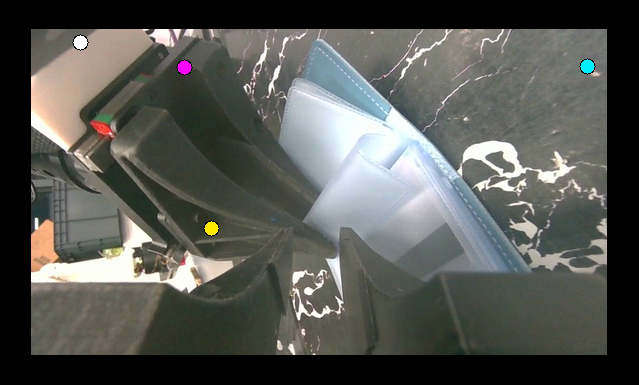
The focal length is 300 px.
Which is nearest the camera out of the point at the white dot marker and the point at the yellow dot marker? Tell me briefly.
Pretty sure it's the point at the white dot marker.
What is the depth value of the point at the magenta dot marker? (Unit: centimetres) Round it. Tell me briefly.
Its depth is about 12 centimetres.
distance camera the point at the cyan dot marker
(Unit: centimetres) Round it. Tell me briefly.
9 centimetres from the camera.
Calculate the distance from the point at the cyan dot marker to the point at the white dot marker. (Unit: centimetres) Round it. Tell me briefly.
Estimated: 16 centimetres.
